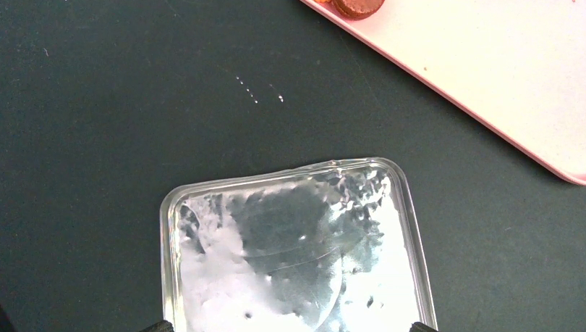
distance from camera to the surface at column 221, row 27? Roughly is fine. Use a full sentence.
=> Measured from the camera, the surface at column 221, row 27 is 0.27 meters away.
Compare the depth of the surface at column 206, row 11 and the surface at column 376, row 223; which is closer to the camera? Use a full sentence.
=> Of the two, the surface at column 206, row 11 and the surface at column 376, row 223, the one nearest the camera is the surface at column 376, row 223.
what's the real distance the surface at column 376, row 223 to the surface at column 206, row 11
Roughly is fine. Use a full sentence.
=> The surface at column 206, row 11 lies at a distance from the surface at column 376, row 223 of about 0.23 meters.
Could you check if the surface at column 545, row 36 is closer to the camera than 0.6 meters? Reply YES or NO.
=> YES
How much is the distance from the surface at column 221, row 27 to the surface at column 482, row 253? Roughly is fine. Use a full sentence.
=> The direct distance between the surface at column 221, row 27 and the surface at column 482, row 253 works out to 0.27 meters.
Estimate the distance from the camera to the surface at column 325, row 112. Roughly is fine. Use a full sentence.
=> The surface at column 325, row 112 sits 0.25 meters from the camera.
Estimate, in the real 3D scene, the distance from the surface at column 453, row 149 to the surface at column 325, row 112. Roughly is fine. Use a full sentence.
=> Going straight from the surface at column 453, row 149 to the surface at column 325, row 112 covers 0.10 meters.
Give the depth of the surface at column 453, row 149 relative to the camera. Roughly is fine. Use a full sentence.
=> The surface at column 453, row 149 sits 0.24 meters from the camera.
